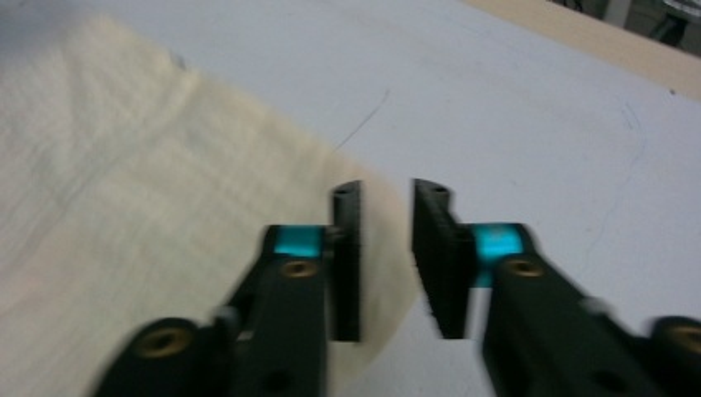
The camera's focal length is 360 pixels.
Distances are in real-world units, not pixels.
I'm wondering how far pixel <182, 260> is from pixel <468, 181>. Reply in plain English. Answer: The direct distance between pixel <468, 181> and pixel <182, 260> works out to 143 mm.
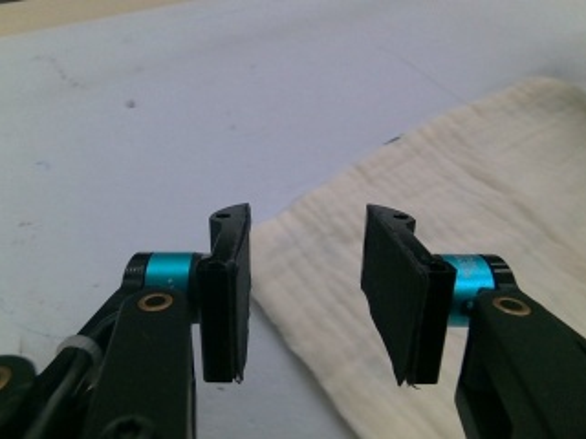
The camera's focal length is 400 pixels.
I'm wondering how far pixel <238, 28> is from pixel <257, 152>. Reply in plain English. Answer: The direct distance between pixel <257, 152> and pixel <238, 28> works out to 127 mm.
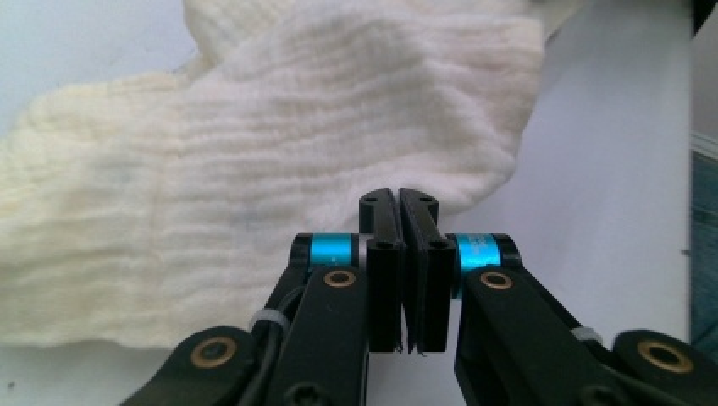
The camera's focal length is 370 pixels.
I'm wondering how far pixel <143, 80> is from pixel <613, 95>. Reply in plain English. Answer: The direct distance between pixel <613, 95> and pixel <143, 80> works out to 253 mm.
